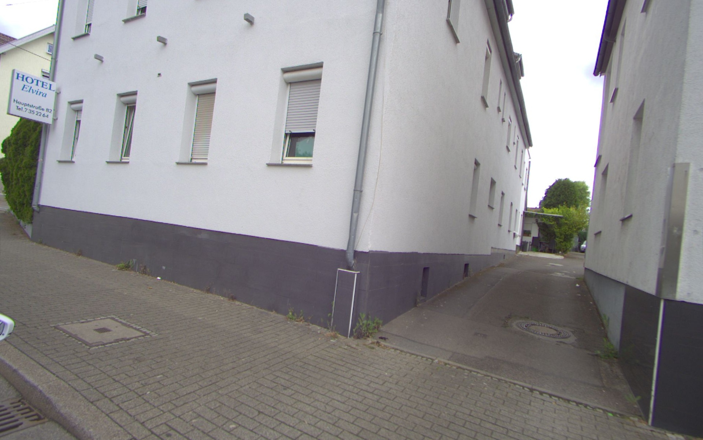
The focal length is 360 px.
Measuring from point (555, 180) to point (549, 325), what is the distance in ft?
90.9

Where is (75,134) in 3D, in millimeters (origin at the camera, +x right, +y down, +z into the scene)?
(-6957, -2289, 9054)

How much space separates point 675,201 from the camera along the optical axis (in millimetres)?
3062

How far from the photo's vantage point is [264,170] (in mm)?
5534

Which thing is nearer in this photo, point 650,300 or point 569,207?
point 650,300

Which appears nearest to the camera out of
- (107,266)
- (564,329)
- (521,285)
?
(564,329)

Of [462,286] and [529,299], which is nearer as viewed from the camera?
[529,299]

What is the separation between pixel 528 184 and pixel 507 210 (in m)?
10.5

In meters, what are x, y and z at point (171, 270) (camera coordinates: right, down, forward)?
(-3.24, 0.70, 6.46)

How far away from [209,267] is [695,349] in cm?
599

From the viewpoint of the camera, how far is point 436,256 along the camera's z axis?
7040 millimetres

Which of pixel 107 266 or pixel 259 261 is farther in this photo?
pixel 107 266

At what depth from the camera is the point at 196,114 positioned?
22.0ft

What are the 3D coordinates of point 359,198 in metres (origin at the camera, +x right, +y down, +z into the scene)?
(0.08, -0.37, 4.56)

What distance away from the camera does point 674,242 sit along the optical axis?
10.1 ft

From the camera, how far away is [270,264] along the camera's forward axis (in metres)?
5.36

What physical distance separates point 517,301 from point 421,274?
106 inches

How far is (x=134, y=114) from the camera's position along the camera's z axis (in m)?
7.26

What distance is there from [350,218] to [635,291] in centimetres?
344

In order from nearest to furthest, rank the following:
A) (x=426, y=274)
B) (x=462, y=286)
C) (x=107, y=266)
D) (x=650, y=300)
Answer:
(x=650, y=300), (x=426, y=274), (x=107, y=266), (x=462, y=286)

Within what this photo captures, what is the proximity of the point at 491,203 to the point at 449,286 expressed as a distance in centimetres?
564

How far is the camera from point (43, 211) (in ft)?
29.9

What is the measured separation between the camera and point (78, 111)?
29.5 feet
